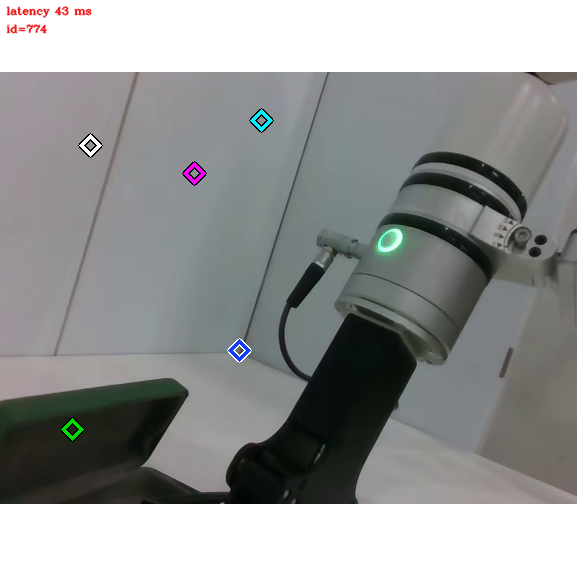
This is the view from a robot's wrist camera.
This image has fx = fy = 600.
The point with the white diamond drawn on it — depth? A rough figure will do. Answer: 60 cm
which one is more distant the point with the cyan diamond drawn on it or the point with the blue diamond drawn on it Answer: The point with the blue diamond drawn on it
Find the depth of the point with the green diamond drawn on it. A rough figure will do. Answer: 30 cm
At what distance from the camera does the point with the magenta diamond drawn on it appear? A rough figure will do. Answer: 75 cm
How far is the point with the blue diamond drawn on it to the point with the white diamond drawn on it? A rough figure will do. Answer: 46 cm
